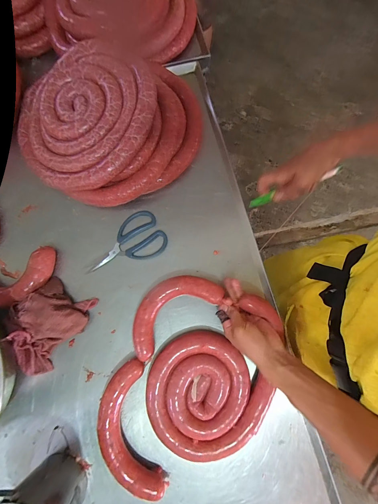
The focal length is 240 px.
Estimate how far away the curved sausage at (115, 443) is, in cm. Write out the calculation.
Edge pixels: (124, 363), (154, 502)
Actual size ≈ 26.9 cm
Size in pixels = sqrt((154 - 124)^2 + (502 - 363)^2) = 142 px
Depth = focal length * actual size / size in pixels = 240 * 26.9 / 142 = 45.5 cm
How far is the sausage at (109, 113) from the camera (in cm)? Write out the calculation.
Edge pixels: (18, 123), (202, 123)
Actual size ≈ 40.6 cm
Size in pixels = 202 - 18 = 184 px
Depth = focal length * actual size / size in pixels = 240 * 40.6 / 184 = 53.0 cm
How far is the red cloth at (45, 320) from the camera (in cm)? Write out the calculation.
Edge pixels: (93, 298), (31, 376)
Actual size ≈ 19.9 cm
Size in pixels = sqrt((93 - 31)^2 + (376 - 298)^2) = 100 px
Depth = focal length * actual size / size in pixels = 240 * 19.9 / 100 = 47.8 cm
